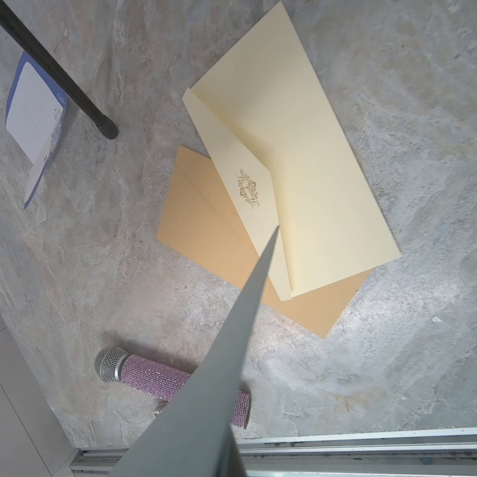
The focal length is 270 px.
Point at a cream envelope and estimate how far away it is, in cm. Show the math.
Pixel: (262, 115)
Edge pixels: (231, 48), (341, 279)
Apparent span = √((341 − 231)² + (279 − 48)²) = 256 px
True span ≈ 22.4 cm
Depth = focal length × true span / apparent span = 270 × 22.4 / 256 = 23.6 cm
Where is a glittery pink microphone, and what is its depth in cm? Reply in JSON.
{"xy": [140, 373], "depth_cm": 37.6}
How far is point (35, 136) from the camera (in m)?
0.394
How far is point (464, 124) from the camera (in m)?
0.189
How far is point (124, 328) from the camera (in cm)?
42.6
